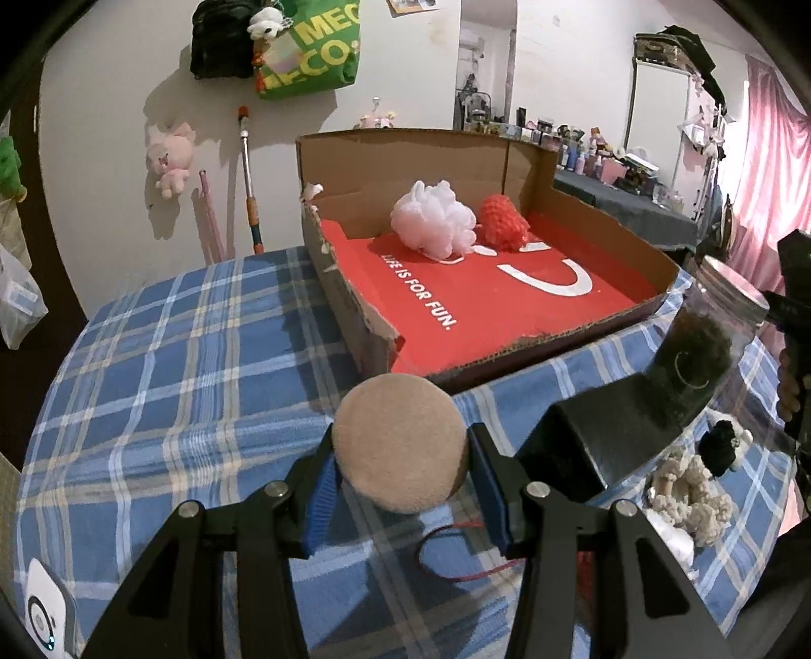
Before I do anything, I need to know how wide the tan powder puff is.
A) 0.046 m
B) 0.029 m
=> A
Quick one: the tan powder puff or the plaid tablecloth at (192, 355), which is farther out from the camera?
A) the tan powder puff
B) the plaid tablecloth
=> B
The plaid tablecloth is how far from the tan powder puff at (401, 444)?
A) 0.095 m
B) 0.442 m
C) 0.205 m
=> C
